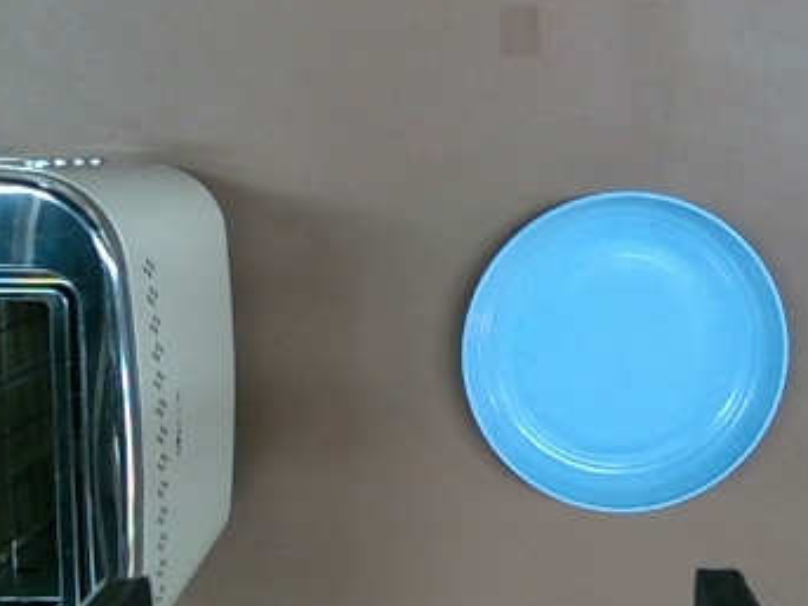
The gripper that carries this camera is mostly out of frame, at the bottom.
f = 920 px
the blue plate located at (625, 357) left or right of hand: right
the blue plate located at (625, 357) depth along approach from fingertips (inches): 16.0
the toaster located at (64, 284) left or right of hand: left
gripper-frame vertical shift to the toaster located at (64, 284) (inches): up 1.1
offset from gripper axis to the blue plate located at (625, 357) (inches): right 3.8 and down 1.6
